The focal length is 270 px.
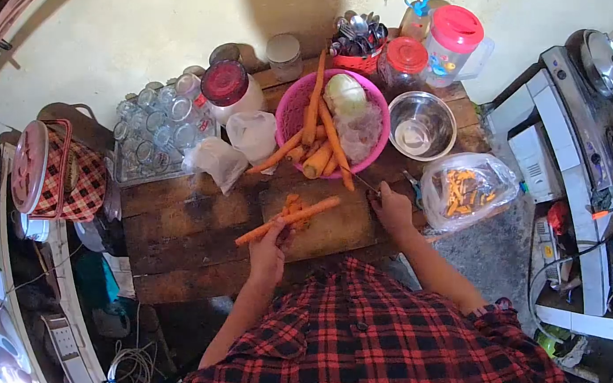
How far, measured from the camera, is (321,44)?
66.1 centimetres

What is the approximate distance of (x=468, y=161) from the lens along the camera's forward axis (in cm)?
57.7

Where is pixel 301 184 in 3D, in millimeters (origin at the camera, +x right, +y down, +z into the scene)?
(-13, -16, 668)

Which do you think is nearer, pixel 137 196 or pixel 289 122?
pixel 289 122

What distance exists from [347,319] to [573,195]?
4.370 ft

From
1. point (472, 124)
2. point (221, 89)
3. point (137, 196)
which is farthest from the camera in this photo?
point (137, 196)

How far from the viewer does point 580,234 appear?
802 millimetres

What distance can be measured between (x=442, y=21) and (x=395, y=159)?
0.37 m

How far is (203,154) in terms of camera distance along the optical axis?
1.801 ft

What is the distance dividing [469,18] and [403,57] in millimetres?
198

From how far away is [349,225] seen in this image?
0.62 metres

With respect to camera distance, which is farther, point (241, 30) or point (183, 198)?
point (183, 198)

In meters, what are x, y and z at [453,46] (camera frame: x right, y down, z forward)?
(0.329, -0.326, 0.489)

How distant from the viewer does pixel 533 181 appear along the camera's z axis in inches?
49.49

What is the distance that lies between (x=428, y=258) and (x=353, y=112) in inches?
13.92

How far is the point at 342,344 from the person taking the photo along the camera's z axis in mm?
230

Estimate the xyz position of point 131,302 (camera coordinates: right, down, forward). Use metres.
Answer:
(-1.044, 0.678, 1.270)

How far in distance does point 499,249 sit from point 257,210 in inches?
57.19

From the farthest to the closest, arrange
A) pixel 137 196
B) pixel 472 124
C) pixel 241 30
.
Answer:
pixel 137 196, pixel 472 124, pixel 241 30

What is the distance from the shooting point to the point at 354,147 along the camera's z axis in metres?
0.57

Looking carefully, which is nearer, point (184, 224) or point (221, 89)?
point (221, 89)

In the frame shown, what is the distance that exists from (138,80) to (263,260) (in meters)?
0.68

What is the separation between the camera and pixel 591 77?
0.61 metres
